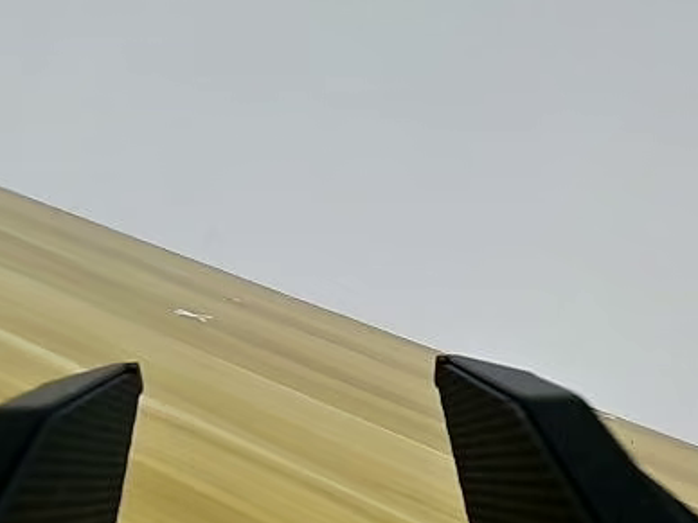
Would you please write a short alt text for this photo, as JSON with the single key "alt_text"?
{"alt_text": "Two dark gripper fingers in front of a tan, streaked wood-look surface, with a plain pale grey area beyond its slanted edge."}
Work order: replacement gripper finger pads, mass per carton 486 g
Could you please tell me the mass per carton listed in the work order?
486 g per carton
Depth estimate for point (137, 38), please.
Approx. 623 millimetres.
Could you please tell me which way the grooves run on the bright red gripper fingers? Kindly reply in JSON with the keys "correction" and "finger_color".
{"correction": "The gripper fingers are not bright red; they are black, with ridged inner faces.", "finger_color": "black"}
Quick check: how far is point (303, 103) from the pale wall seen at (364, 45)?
Approx. 83 millimetres.
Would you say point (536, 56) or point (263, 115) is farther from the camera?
Point (263, 115).
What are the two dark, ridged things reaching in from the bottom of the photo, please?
They are the fingers of a gripper.
